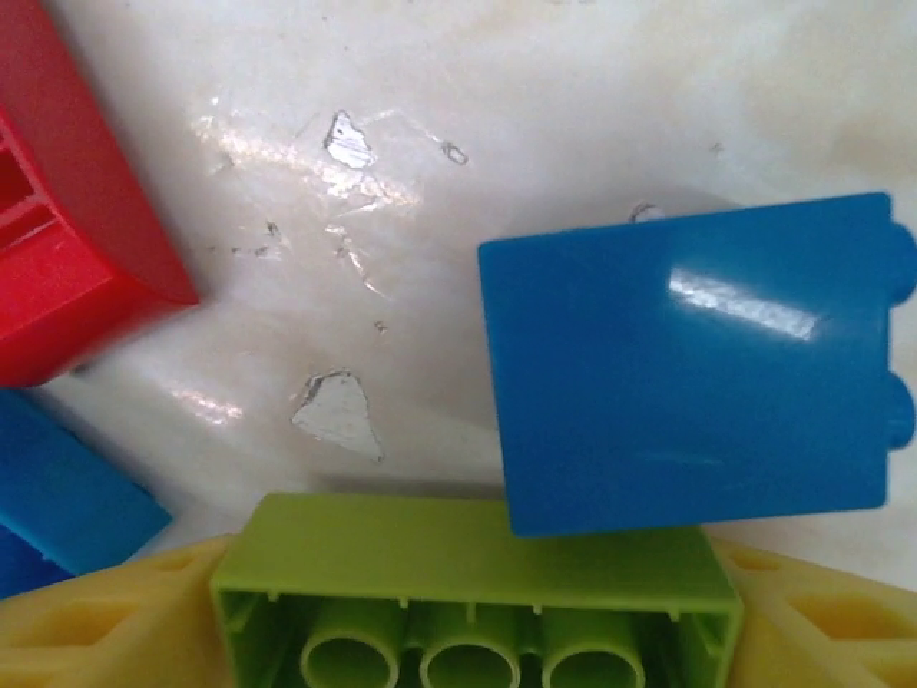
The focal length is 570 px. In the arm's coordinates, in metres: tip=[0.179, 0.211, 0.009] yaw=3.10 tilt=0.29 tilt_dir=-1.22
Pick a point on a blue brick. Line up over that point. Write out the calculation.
Blue brick: at (695, 367)
Spot straight below the gripper: (462, 563)
Gap right in the image ≈ 0.026 m
Gap up in the image ≈ 0.039 m
Image right, in the arm's axes = (cos(yaw), sin(yaw)) = (cos(3.10), sin(3.10)) = (-0.999, 0.042)
Image up, in the arm's axes = (-sin(yaw), cos(yaw)) = (-0.042, -0.999)
Move = gap right × image right + gap up × image up = 0.026 × (-0.999, 0.042) + 0.039 × (-0.042, -0.999) = (-0.028, -0.038) m
Goal = tip + move = (0.179, 0.211) + (-0.028, -0.038) = (0.151, 0.173) m
Distance to move = √((-0.028)² + (-0.038)²) = 0.047 m
Already lined up (within 0.02 m)? 0.047 ≥ 0.02, so no
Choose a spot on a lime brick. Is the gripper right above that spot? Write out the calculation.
Lime brick: at (473, 574)
Spot straight below the gripper: (462, 563)
Gap right in the image ≈ 0.004 m
Gap up in the image ≈ 0.010 m
Image right, in the arm's axes = (cos(yaw), sin(yaw)) = (cos(3.10), sin(3.10)) = (-0.999, 0.042)
Image up, in the arm's axes = (-sin(yaw), cos(yaw)) = (-0.042, -0.999)
Move = gap right × image right + gap up × image up = 0.004 × (-0.999, 0.042) + 0.010 × (-0.042, -0.999) = (-0.004, -0.010) m
Goal = tip + move = (0.179, 0.211) + (-0.004, -0.010) = (0.175, 0.201) m
Distance to move = √((-0.004)² + (-0.010)²) = 0.011 m
Lined up (within 0.02 m)? 0.011 < 0.02, so yes
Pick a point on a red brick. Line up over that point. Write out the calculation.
Red brick: at (65, 244)
Spot straight below the gripper: (462, 563)
Gap right in the image ≈ -0.049 m
Gap up in the image ≈ 0.052 m
Image right, in the arm's axes = (cos(yaw), sin(yaw)) = (cos(3.10), sin(3.10)) = (-0.999, 0.042)
Image up, in the arm's axes = (-sin(yaw), cos(yaw)) = (-0.042, -0.999)
Move = gap right × image right + gap up × image up = -0.049 × (-0.999, 0.042) + 0.052 × (-0.042, -0.999) = (0.047, -0.054) m
Goal = tip + move = (0.179, 0.211) + (0.047, -0.054) = (0.226, 0.157) m
Distance to move = √(0.047² + (-0.054)²) = 0.072 m
Already lined up (within 0.02 m)? 0.072 ≥ 0.02, so no
